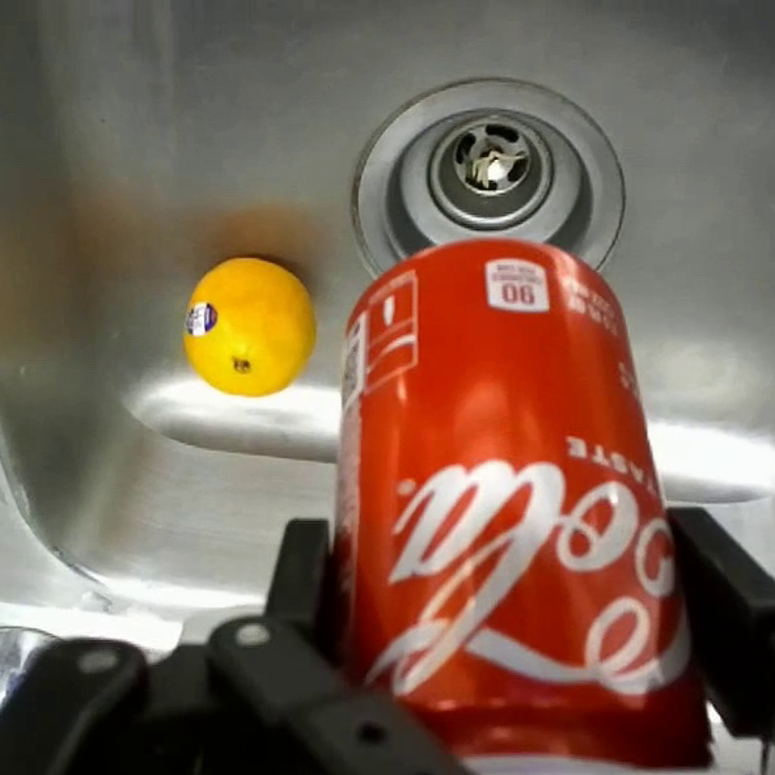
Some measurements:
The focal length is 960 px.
1. Sliding a ruler held flat across the picture from its bottom edge upward, which of the red Coca-Cola can @ (503, 551) or the fruit @ (248, 338) does the ruler reach first?
the red Coca-Cola can
2. Pulling a string tight with the fruit @ (248, 338) as the anchor and the red Coca-Cola can @ (503, 551) as the far end, which way does it stretch in the image, left or right?
right
3. If you numbered the red Coca-Cola can @ (503, 551) and the fruit @ (248, 338) from right to left, which would get number 1: the fruit @ (248, 338) or the red Coca-Cola can @ (503, 551)?
the red Coca-Cola can
4. A scan reads the image's pixels row by row starting from the top. Which does it reach first, the red Coca-Cola can @ (503, 551) or the fruit @ (248, 338)?
the fruit
